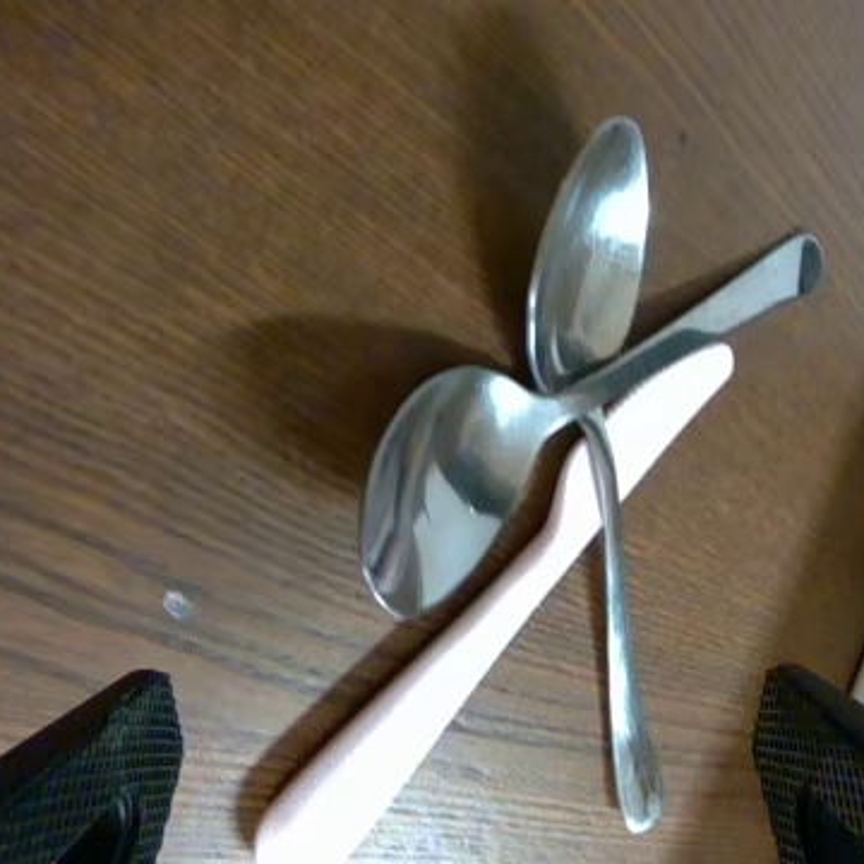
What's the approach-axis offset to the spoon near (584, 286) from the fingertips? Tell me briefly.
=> Something like 9.5 cm.
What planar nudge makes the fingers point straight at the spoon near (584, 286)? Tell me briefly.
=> 2.5 cm to the right and 2.6 cm up, roughly.
